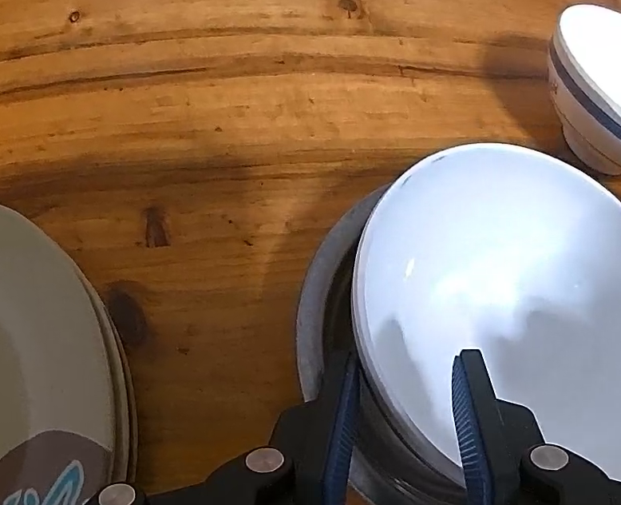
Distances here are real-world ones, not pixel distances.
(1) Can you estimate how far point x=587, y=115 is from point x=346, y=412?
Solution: 175 millimetres
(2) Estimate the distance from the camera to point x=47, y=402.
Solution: 128 millimetres
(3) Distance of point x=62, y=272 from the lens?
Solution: 143 millimetres
